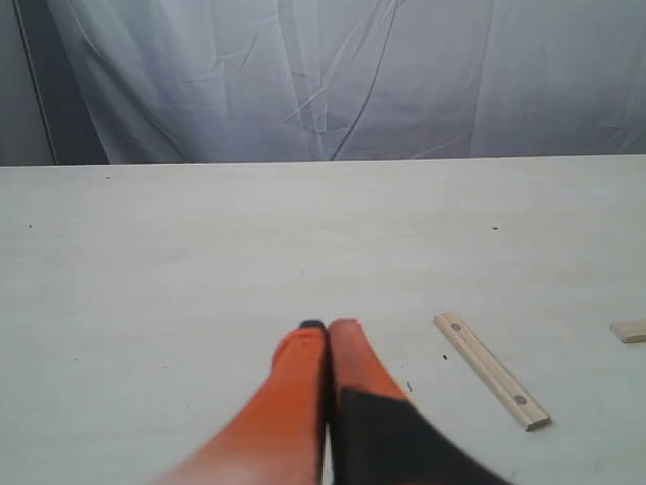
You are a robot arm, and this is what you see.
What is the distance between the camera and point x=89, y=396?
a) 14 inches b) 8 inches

a

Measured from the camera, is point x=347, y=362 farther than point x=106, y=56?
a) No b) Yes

a

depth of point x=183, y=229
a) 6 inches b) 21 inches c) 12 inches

b

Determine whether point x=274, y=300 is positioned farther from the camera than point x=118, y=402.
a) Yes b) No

a

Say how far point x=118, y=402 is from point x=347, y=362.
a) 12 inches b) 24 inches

a

